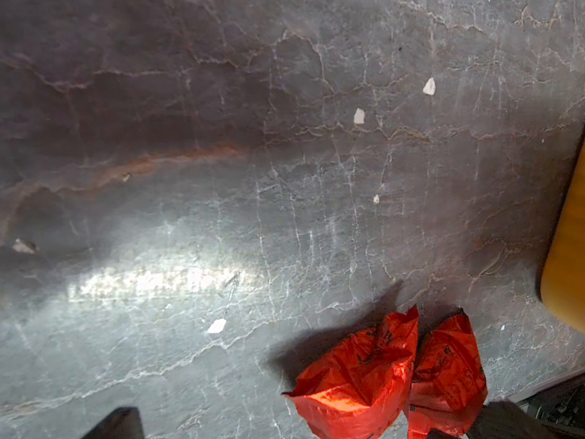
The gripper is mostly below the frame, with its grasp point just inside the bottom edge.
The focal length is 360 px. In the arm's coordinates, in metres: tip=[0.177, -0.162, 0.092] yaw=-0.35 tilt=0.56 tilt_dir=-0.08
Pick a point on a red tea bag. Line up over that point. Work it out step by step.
Red tea bag: at (348, 395)
Where the gripper would land: (220, 283)
Error right in the image: about 0.050 m
Error up in the image: about -0.057 m
Image right, in the arm's axes = (cos(yaw), sin(yaw)) = (cos(-0.35), sin(-0.35)) = (0.939, -0.343)
Image up, in the arm's axes = (-sin(yaw), cos(yaw)) = (0.343, 0.939)
Move = error right * image right + error up * image up = 0.050 * (0.939, -0.343) + (-0.057) * (0.343, 0.939) = (0.027, -0.071) m
Target = tip + move = (0.177, -0.162) + (0.027, -0.071) = (0.204, -0.233) m
Distance to move = sqrt(0.027^2 + (-0.071)^2) = 0.076 m
Lined up before moving (within 0.02 m)? 0.076 >= 0.02, so no
